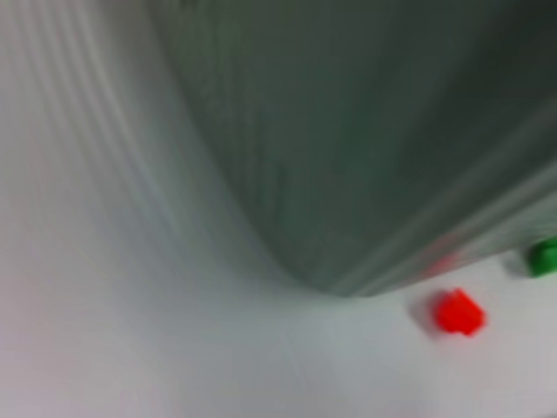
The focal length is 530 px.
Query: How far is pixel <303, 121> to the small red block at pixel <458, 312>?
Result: It's about 13.9 cm.
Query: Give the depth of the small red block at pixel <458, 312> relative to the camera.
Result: 21.4 cm, roughly.
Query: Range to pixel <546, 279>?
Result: Close to 23.2 cm.
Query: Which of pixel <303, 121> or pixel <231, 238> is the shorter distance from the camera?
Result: Pixel <303, 121> is closer to the camera.
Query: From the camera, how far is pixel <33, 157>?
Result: Roughly 23.1 cm.
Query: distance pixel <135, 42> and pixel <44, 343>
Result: Roughly 14.0 cm.
